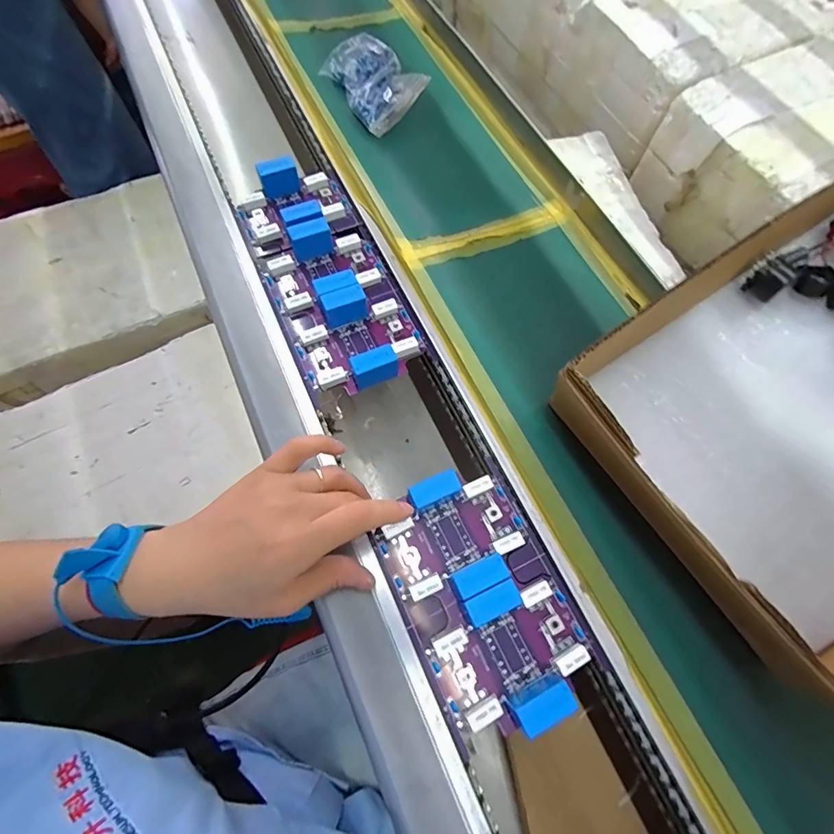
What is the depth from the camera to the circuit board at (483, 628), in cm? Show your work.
Edges: (423, 481), (544, 733)
Actual span across the view ≈ 18.7 cm
Apparent span = √((544 - 423)² + (733 - 481)²) = 280 px
Focal length ≈ 430 px
Depth = focal length × actual span / apparent span = 430 × 18.7 / 280 = 28.7 cm
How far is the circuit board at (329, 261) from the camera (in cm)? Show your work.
Edges: (264, 161), (376, 384)
Actual span across the view ≈ 22.2 cm
Apparent span = √((376 - 264)² + (384 - 161)²) = 250 px
Depth = focal length × actual span / apparent span = 430 × 22.2 / 250 = 38.2 cm
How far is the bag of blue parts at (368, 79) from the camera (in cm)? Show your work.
Edges: (331, 51), (408, 111)
Actual span across the view ≈ 10.6 cm
Apparent span = √((408 - 331)² + (111 - 51)²) = 98 px
Depth = focal length × actual span / apparent span = 430 × 10.6 / 98 = 46.5 cm
